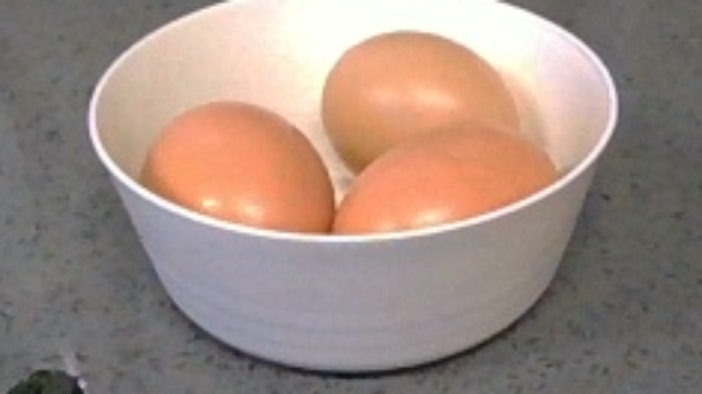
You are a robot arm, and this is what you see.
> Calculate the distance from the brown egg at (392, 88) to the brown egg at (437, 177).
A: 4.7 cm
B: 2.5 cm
A
